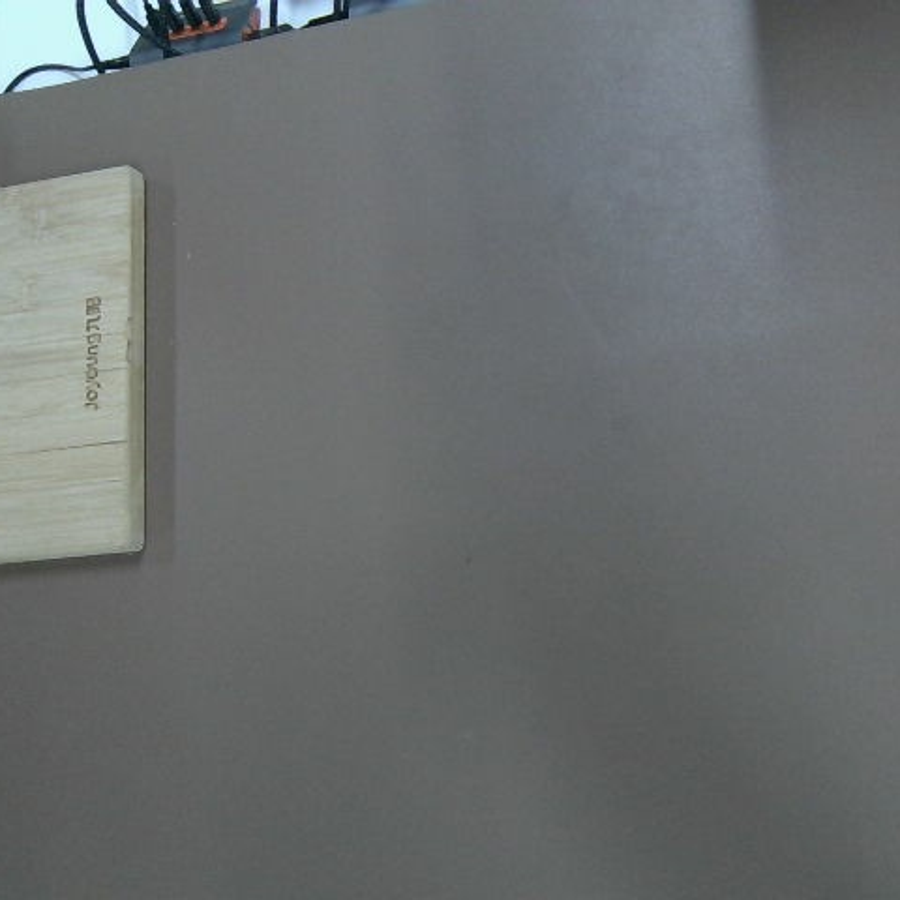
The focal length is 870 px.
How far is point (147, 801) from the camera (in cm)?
49.3
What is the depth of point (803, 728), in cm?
43.4
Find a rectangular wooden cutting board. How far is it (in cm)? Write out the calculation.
Position in the image: (45, 254)
Edge pixels: (45, 180), (45, 557)
Apparent size = 557 - 180 = 377 px
Real size: about 23.9 cm
Distance from the camera = focal length * real size / apparent size = 870 * 23.9 / 377 = 55.2 cm
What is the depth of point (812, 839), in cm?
42.6
